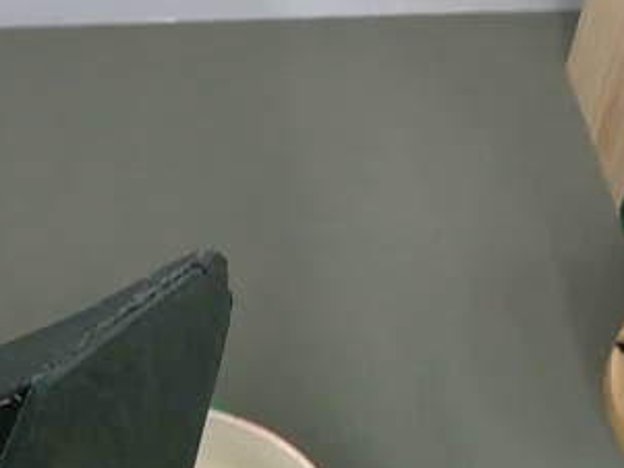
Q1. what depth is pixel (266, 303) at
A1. I'd estimate 576 millimetres.

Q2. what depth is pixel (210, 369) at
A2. I'd estimate 146 millimetres.

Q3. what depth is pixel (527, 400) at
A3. I'd estimate 526 millimetres.

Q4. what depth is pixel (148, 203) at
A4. I'd estimate 628 millimetres.

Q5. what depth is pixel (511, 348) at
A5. I'd estimate 546 millimetres.

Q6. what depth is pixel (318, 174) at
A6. I'd estimate 637 millimetres.

